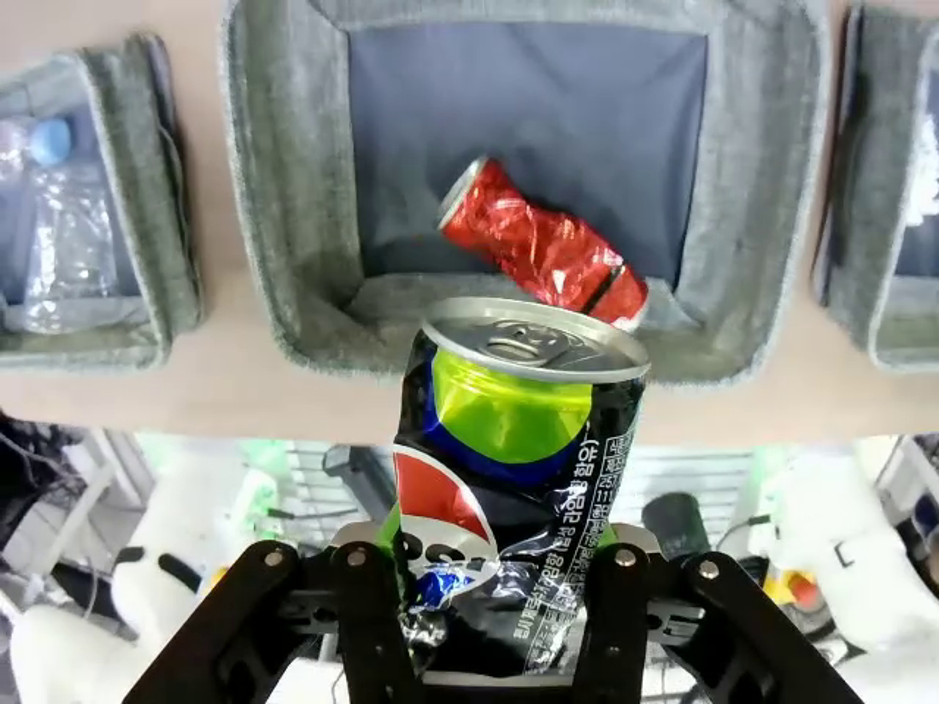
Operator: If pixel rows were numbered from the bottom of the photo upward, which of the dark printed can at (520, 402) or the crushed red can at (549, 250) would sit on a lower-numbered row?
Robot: the dark printed can
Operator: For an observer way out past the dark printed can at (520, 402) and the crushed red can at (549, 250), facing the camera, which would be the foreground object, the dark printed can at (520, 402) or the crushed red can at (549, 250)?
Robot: the crushed red can
